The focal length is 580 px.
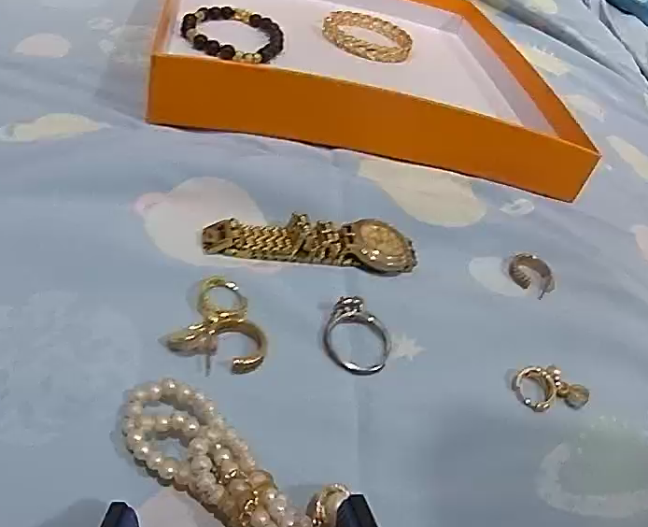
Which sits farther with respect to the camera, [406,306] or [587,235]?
[587,235]

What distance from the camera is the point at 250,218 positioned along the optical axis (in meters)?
0.193

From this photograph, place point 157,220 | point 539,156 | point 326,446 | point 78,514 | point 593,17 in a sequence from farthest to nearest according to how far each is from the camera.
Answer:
point 593,17, point 539,156, point 157,220, point 326,446, point 78,514

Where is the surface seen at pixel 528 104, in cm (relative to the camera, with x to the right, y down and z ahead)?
(12.1, -9.6, 31.7)

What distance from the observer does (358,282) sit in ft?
0.612

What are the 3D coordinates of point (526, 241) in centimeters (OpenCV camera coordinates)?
(8.4, -1.1, 22.9)

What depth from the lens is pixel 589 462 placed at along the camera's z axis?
161 millimetres

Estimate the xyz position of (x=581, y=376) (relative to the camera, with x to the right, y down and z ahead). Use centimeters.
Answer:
(9.2, 3.6, 18.6)

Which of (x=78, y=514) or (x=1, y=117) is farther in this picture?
(x=1, y=117)

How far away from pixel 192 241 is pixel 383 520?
103mm

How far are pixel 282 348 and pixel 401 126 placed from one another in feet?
0.386

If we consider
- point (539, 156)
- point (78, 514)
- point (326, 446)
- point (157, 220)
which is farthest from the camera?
point (539, 156)

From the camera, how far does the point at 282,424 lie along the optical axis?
143 mm

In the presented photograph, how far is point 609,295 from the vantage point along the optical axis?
0.223m

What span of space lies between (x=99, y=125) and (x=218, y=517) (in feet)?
0.528

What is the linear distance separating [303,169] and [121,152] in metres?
0.069

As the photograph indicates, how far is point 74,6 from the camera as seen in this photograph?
29.4 centimetres

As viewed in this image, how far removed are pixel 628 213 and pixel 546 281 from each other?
11.8cm

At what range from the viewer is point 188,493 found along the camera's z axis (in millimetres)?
122

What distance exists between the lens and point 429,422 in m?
0.156

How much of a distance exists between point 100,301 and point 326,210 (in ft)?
0.285

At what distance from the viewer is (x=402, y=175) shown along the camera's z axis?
0.771 ft
